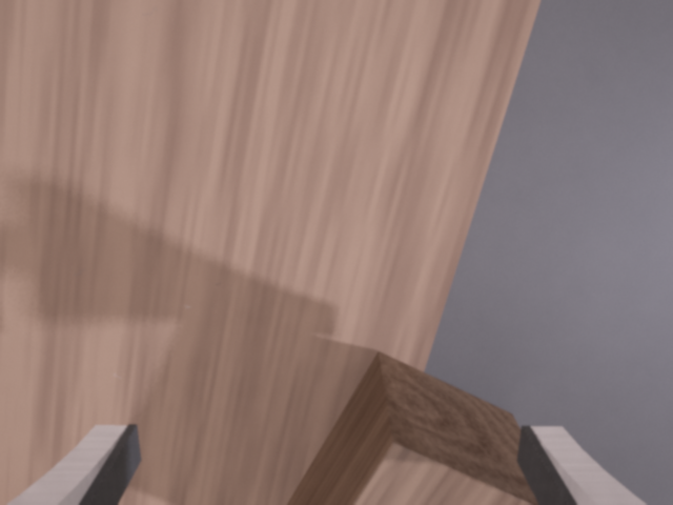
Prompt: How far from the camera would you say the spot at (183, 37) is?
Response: 11.6 cm

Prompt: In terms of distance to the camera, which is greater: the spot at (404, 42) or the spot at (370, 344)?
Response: the spot at (370, 344)

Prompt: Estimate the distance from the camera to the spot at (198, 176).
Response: 12.5 cm

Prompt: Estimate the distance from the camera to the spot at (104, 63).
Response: 11.8 cm

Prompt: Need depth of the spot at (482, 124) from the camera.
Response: 12.2 cm

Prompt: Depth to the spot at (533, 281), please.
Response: 13.3 cm

